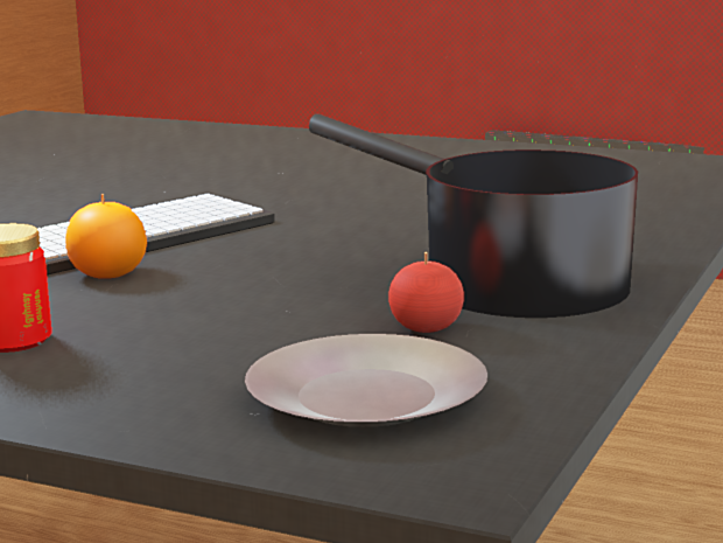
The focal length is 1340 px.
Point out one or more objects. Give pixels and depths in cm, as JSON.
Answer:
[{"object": "jar", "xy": [7, 287], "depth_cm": 113.2}, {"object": "pot", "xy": [521, 231], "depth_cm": 118.9}, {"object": "plate", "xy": [366, 378], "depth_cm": 106.5}]

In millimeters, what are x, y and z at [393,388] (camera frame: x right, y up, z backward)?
(25, -91, -1045)

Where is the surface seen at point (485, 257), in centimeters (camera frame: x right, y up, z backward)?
(11.2, 1.3, -120.9)

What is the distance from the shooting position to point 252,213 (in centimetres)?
154.6

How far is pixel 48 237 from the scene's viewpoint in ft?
4.767

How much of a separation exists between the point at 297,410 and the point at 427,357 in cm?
14.5

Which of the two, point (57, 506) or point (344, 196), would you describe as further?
point (57, 506)

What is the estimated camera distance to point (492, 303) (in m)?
1.219

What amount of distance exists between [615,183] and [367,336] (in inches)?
13.63

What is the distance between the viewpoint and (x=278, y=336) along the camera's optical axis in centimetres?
117.8

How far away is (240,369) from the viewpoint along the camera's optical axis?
110.2 cm

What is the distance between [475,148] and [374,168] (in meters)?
0.191

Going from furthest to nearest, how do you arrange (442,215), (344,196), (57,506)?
(57,506) → (344,196) → (442,215)

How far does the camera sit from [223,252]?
56.81 inches

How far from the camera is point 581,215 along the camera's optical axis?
1188mm

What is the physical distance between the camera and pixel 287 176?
179.6 cm

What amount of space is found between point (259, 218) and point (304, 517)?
0.706 meters

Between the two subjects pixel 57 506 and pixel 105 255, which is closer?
pixel 105 255
